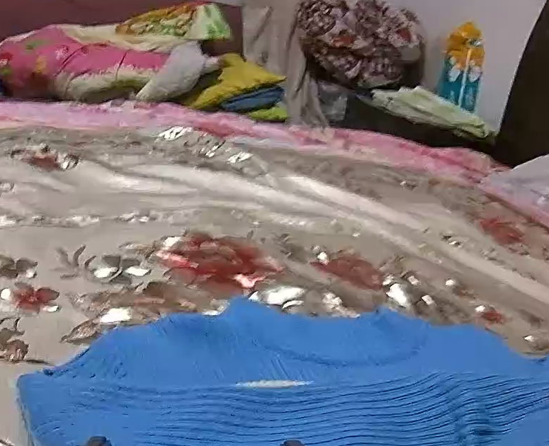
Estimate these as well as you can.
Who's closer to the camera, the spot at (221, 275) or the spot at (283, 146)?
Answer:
the spot at (221, 275)
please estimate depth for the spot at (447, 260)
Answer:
approximately 58.2 cm
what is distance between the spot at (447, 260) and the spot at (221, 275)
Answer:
approximately 29.6 cm
